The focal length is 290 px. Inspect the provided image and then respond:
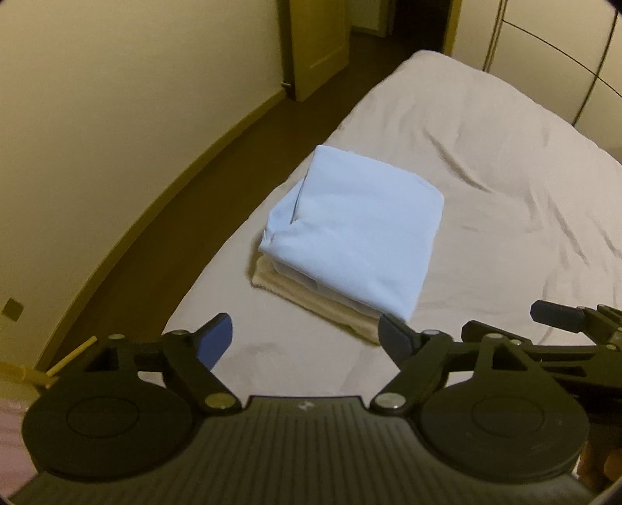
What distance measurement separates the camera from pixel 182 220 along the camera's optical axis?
1.288m

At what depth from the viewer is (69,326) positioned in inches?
38.57

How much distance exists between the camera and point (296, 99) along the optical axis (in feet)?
5.434

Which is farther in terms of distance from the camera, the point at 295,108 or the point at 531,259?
the point at 295,108

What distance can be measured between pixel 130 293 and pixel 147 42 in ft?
3.493

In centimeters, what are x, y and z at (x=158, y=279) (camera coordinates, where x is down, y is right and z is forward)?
(13.4, -66.6, 114.7)

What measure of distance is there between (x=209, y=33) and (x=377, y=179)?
1.126 m

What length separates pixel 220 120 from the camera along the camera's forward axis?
1346 millimetres

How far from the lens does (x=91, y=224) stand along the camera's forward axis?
3.106 feet

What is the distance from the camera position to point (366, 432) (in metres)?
0.050

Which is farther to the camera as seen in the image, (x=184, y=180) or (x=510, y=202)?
(x=184, y=180)

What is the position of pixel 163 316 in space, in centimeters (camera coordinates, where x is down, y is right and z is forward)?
(27.9, -60.9, 107.4)

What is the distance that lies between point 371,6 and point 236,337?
325.7 centimetres

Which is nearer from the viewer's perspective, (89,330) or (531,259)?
(531,259)

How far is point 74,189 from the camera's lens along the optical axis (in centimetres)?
79.6

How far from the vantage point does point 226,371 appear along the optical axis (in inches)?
14.69

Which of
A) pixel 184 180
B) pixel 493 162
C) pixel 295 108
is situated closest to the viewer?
pixel 493 162

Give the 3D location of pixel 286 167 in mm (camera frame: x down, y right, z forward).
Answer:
(-414, -110, 1410)

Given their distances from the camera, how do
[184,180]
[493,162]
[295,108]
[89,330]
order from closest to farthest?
1. [493,162]
2. [89,330]
3. [184,180]
4. [295,108]

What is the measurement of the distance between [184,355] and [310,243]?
0.303 m

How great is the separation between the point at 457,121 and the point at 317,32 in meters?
1.275

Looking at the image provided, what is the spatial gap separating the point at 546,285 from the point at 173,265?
1.318 metres

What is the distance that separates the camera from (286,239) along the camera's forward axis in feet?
1.244
